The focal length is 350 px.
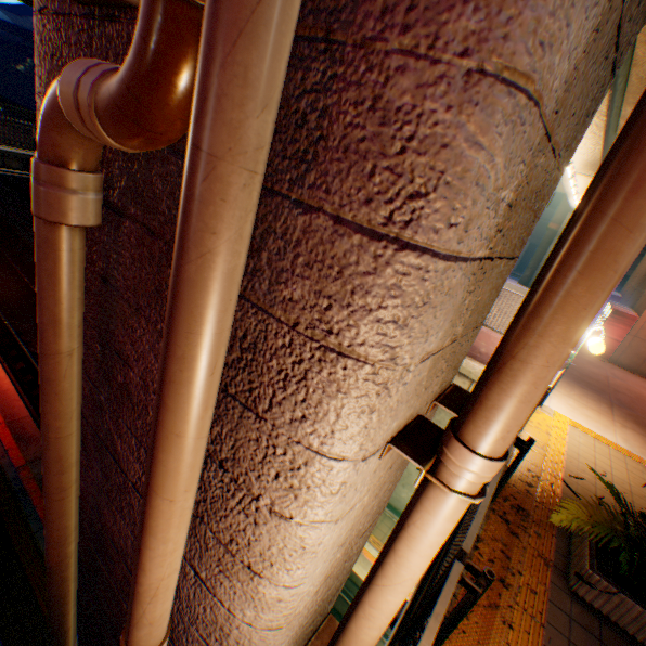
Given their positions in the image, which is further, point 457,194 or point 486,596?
point 486,596

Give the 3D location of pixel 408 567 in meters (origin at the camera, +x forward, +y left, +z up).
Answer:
(1.55, -0.38, -1.10)

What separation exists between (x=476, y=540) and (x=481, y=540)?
0.07 m

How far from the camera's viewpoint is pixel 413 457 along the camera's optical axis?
139 centimetres

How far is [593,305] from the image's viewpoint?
3.42 feet

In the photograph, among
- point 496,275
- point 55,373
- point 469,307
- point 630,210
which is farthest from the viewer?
point 55,373

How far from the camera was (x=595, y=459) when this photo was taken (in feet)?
22.9

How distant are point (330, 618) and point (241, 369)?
2.97 meters

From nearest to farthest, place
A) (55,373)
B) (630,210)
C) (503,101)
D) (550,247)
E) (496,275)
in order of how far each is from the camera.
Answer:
(503,101) → (630,210) → (496,275) → (55,373) → (550,247)

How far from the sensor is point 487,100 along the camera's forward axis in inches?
32.2

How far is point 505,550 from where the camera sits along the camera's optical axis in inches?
171

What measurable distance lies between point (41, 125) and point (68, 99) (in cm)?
33

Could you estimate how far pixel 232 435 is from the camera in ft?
4.79

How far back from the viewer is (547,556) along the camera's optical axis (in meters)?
4.43

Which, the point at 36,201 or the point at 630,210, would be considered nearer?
the point at 630,210

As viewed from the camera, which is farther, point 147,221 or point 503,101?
point 147,221

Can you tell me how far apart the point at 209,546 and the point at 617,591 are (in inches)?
181

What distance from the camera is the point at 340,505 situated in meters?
1.40

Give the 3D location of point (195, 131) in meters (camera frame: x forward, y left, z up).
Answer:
(0.79, 0.29, 0.43)

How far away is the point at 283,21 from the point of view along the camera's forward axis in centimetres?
72

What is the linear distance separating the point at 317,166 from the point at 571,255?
802 mm

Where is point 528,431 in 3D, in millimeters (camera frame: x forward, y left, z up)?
(7149, -4256, -2259)

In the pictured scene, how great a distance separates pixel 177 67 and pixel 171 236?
728 millimetres
